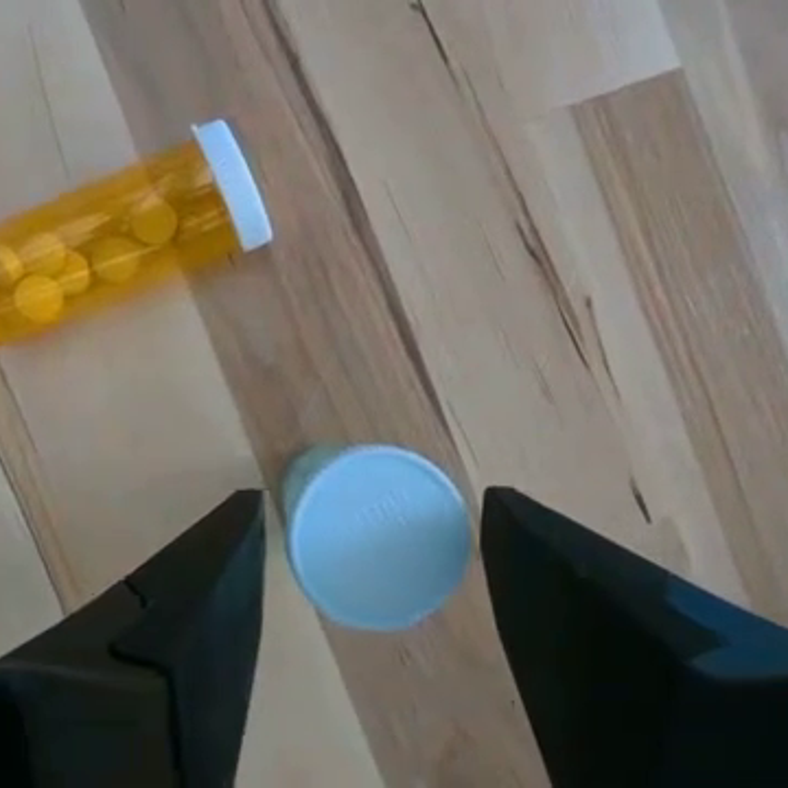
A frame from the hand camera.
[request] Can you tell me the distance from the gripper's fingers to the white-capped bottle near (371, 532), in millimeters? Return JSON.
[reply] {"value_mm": 9}
